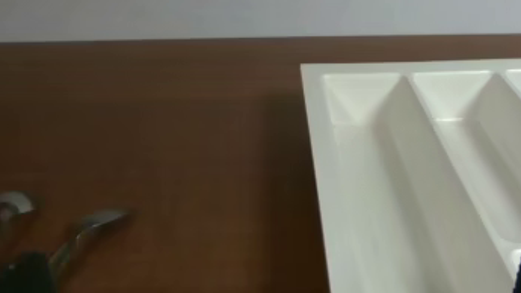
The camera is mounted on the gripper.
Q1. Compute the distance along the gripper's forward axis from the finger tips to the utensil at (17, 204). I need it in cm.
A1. 21 centimetres

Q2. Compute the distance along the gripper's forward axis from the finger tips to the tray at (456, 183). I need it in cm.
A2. 18 centimetres

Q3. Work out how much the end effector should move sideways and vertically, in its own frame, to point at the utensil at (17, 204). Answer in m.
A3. left: 0.20 metres, then down: 0.15 metres

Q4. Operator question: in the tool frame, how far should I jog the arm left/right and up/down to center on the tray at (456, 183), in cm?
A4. right: 11 centimetres, then down: 11 centimetres

